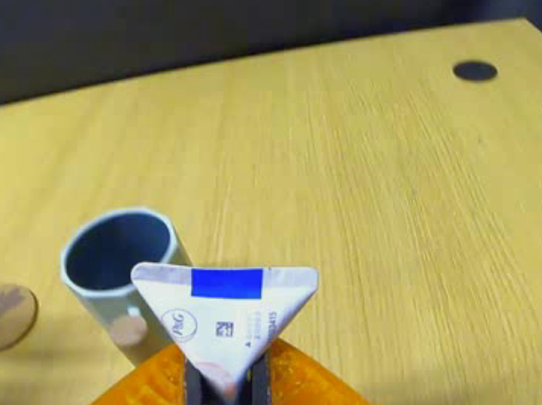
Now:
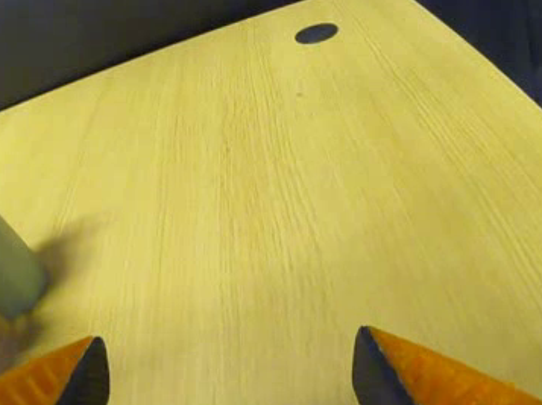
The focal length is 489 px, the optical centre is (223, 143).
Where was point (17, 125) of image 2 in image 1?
[119, 109]
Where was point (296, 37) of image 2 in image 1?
[453, 70]
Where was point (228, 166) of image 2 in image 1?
[421, 210]
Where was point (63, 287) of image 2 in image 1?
hidden
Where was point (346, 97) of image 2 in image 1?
[525, 151]
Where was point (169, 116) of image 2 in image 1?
[330, 136]
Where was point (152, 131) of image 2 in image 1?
[314, 151]
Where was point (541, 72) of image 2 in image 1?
out of view
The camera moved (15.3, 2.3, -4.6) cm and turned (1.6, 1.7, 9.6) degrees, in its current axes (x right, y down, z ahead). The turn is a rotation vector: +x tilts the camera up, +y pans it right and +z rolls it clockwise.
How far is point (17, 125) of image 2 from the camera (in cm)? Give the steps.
Same point in image 1: (119, 109)
Lens distortion: too large to triangulate
Depth by eye ≈ 69.9 cm
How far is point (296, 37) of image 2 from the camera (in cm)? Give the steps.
Same point in image 1: (453, 70)
Lens distortion: too large to triangulate
Depth by eye ≈ 60.9 cm
